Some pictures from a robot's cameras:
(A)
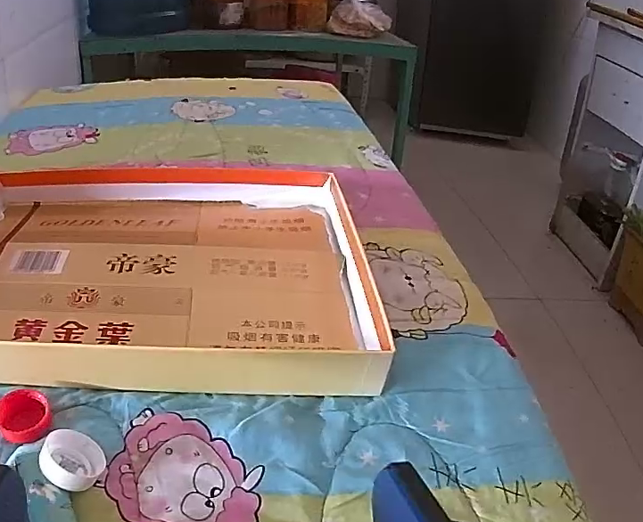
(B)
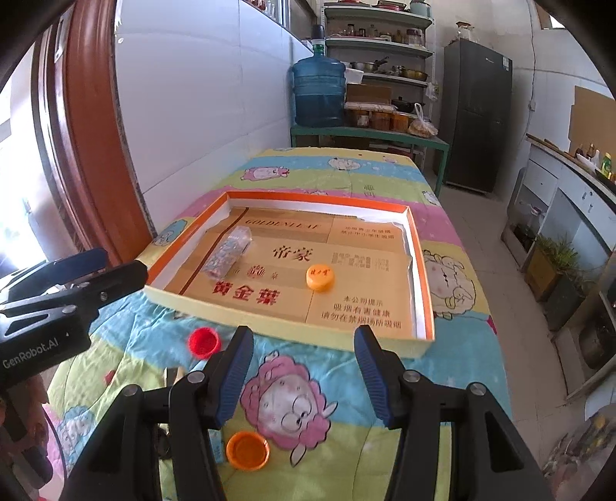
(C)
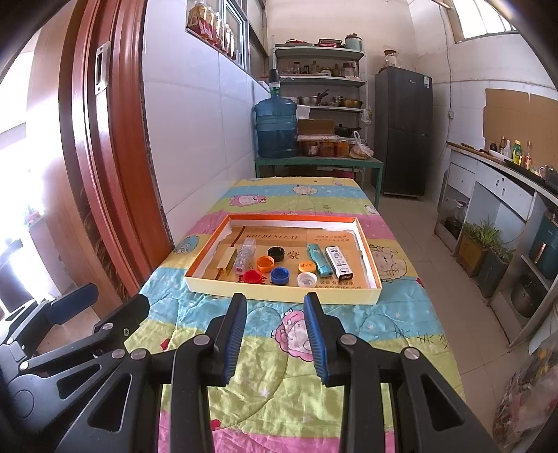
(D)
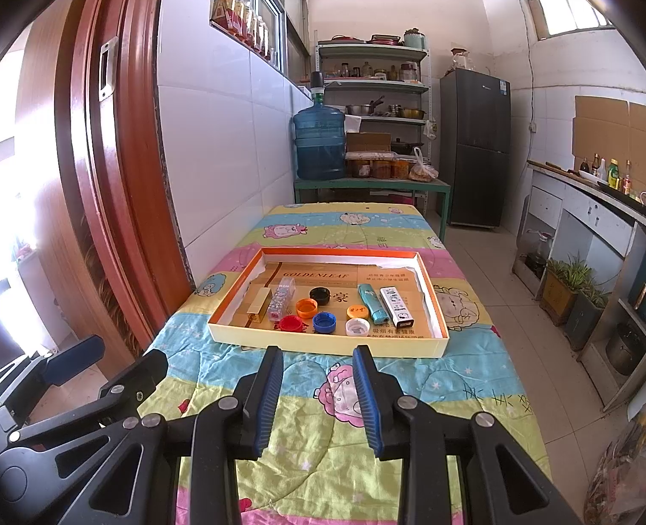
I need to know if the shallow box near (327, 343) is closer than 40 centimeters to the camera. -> Yep.
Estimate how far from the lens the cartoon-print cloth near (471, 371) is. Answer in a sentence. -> Seen from the camera, the cartoon-print cloth near (471, 371) lies at a depth of 25.8 centimeters.
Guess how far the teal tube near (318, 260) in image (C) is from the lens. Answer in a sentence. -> The teal tube near (318, 260) in image (C) appears at a camera distance of 36.4 centimeters.
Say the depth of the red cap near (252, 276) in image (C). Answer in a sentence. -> The camera is separated from the red cap near (252, 276) in image (C) by 34.9 centimeters.
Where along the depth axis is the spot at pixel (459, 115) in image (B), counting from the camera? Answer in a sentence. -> The spot at pixel (459, 115) in image (B) has a depth from the camera of 136.9 centimeters.
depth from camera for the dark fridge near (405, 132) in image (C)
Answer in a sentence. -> The range from the camera to the dark fridge near (405, 132) in image (C) is 173.8 centimeters.
